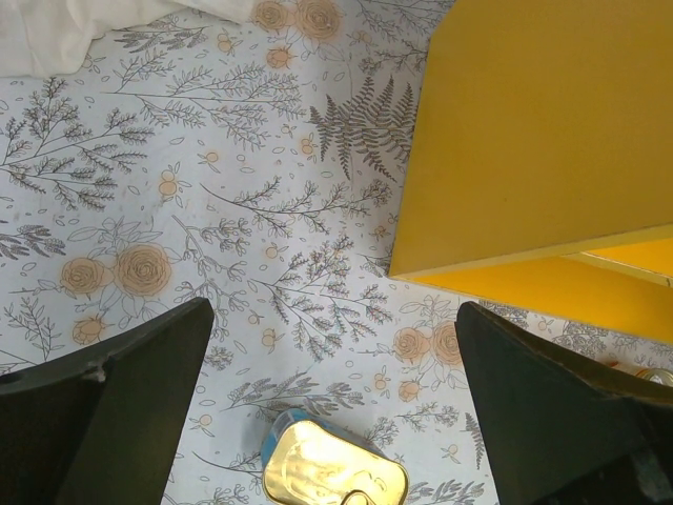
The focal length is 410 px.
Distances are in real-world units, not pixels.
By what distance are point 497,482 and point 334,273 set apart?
0.239m

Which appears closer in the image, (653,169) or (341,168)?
(653,169)

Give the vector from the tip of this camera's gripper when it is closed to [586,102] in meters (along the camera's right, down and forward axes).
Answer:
(0.108, -0.084, 0.021)

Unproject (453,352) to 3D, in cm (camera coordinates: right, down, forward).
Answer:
(10.1, 8.4, 36.0)

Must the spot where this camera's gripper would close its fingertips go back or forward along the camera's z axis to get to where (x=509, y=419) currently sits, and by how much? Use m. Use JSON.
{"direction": "back", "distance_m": 0.046}

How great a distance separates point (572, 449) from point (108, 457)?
0.308 ft

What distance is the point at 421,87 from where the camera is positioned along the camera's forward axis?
38.2 cm

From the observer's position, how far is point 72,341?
0.936ft

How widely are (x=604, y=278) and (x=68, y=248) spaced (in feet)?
1.552

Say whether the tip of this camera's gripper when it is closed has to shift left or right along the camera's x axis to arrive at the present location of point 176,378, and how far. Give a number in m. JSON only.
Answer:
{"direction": "left", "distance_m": 0.045}

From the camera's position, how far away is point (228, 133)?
33.1 centimetres

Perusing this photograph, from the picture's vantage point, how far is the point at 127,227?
303 millimetres

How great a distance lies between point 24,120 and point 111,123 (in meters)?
0.057

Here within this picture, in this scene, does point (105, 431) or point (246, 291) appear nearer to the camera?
point (105, 431)

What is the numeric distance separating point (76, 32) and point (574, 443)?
377mm

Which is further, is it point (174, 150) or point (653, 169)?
point (174, 150)

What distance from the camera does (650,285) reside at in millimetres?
416

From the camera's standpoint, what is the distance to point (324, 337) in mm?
332

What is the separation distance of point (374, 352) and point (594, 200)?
22.2cm

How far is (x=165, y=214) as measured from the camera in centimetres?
31.1

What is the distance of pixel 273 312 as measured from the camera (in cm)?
32.4

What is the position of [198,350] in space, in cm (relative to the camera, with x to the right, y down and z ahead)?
(-4.8, 3.2, 13.9)

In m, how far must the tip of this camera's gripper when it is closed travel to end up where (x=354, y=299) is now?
0.194

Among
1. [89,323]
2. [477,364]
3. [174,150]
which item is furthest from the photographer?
[174,150]

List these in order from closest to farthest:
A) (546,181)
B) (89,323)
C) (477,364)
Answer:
(477,364)
(546,181)
(89,323)

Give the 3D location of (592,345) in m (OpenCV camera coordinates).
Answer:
(0.251, 0.086, 0.400)

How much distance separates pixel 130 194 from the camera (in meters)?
0.306
